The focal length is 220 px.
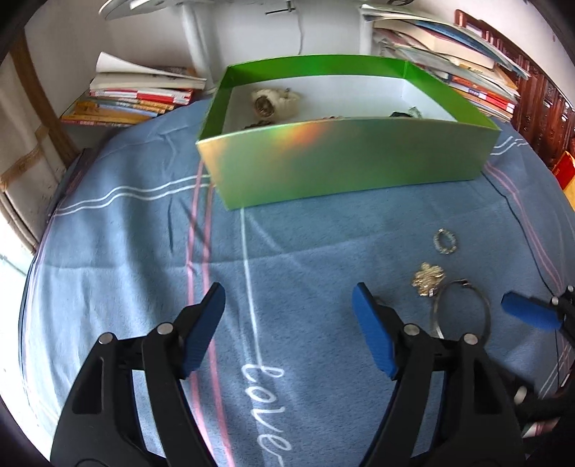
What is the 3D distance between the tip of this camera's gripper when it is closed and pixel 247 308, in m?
0.033

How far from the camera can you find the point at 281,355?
0.389ft

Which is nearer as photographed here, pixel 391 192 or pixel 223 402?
pixel 223 402

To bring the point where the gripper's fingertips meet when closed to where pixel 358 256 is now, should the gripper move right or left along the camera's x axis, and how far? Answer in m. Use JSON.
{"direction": "right", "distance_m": 0.051}

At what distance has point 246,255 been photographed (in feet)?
0.523

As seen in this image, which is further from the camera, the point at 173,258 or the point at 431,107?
the point at 431,107

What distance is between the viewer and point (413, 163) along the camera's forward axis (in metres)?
0.156

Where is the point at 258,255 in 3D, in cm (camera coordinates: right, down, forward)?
(-2.1, 2.0, 15.8)

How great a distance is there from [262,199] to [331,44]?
46.0cm

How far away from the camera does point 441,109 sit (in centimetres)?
20.4

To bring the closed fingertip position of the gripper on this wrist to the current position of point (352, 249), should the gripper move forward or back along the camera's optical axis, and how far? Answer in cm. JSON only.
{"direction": "forward", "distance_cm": 2.4}

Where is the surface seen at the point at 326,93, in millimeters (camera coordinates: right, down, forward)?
(58, -198, 278)

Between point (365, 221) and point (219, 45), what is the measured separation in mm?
483

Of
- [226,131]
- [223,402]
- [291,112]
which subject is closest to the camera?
[223,402]

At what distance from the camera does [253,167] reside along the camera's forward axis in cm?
14.6

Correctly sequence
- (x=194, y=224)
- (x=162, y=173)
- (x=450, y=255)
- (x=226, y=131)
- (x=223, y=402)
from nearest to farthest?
(x=223, y=402)
(x=450, y=255)
(x=194, y=224)
(x=226, y=131)
(x=162, y=173)

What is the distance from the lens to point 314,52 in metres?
0.391

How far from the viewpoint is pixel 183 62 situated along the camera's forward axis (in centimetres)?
34.7

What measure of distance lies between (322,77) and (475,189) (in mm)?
248

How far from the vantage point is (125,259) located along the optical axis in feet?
0.530

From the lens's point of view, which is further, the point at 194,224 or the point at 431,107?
the point at 431,107

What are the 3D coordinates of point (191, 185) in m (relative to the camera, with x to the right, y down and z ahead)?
(-0.096, -0.043, 0.205)

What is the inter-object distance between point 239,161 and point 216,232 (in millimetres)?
63

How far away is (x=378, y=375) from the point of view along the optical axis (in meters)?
0.105

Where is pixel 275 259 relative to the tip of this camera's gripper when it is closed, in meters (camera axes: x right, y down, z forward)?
(-0.008, -0.012, 0.025)

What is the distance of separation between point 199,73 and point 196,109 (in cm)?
12.0

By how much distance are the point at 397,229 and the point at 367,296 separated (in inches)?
3.28
